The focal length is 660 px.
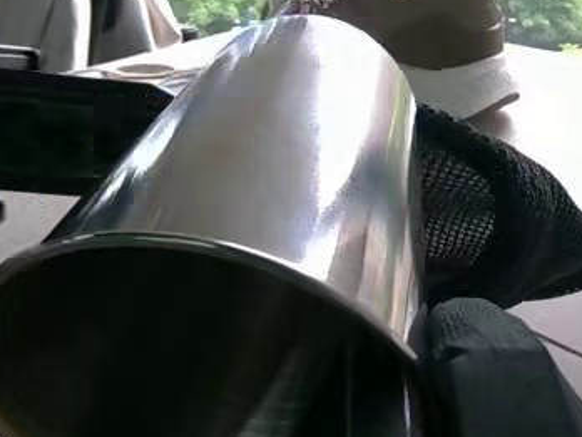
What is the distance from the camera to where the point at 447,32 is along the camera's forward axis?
0.450 m

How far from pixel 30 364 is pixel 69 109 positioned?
7.7cm

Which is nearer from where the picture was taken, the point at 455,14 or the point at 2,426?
the point at 2,426

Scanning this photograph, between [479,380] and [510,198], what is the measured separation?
0.097m

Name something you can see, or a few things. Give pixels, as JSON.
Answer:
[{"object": "metal cup", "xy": [236, 285]}]

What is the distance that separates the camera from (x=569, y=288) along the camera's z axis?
18.5 cm

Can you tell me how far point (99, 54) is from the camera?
3.226 ft

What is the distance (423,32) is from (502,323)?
1.356 ft

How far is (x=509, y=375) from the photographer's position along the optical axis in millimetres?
63

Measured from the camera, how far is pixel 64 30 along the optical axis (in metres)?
0.882

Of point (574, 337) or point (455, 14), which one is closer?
point (574, 337)

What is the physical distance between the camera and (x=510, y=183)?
0.152 m

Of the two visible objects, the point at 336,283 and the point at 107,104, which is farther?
the point at 107,104

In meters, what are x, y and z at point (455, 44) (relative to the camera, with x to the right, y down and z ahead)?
(0.111, -0.116, 0.450)

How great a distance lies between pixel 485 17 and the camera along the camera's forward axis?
17.44 inches

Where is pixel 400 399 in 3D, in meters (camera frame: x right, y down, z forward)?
(0.011, 0.017, 0.062)

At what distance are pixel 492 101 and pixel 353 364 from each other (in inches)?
16.16

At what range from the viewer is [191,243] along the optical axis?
69mm
